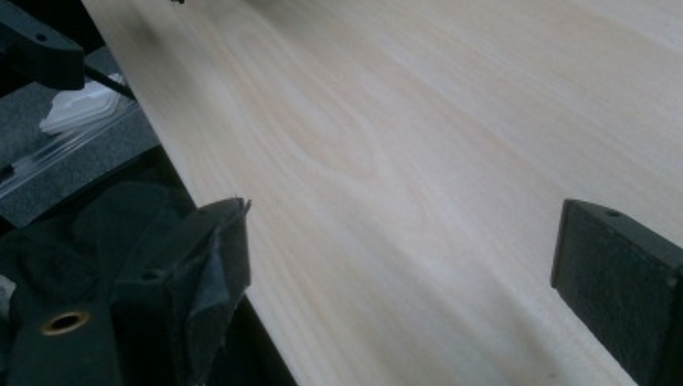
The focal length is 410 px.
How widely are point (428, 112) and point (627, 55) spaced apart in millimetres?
85

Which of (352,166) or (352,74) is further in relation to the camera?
(352,74)

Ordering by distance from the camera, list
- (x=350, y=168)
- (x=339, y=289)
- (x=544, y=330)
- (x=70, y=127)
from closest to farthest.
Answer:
1. (x=544, y=330)
2. (x=339, y=289)
3. (x=350, y=168)
4. (x=70, y=127)

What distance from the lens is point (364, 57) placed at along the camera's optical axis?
195 mm

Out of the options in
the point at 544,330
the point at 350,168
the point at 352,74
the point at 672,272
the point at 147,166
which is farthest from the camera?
the point at 147,166

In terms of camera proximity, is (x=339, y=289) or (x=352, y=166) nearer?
(x=339, y=289)

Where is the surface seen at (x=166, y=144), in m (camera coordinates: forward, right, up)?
(0.196, -0.082, 0.023)

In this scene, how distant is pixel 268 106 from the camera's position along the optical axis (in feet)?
0.633

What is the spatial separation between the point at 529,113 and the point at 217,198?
0.430ft

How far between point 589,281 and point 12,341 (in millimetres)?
309

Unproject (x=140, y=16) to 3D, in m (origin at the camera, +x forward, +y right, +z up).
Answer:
(0.259, -0.125, 0.110)

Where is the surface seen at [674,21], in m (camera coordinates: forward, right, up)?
(0.165, 0.141, 0.073)

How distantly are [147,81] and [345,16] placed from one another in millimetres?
111

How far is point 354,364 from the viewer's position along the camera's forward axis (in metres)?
0.126

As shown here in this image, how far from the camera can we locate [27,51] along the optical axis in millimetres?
150

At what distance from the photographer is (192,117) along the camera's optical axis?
7.90 inches

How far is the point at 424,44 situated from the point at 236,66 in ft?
0.315

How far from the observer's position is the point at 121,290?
63mm

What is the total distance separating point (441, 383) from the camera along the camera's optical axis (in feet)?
0.387

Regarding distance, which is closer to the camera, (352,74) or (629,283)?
(629,283)

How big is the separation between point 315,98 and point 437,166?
0.068m

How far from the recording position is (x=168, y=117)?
20.4 cm

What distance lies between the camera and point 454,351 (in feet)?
0.398
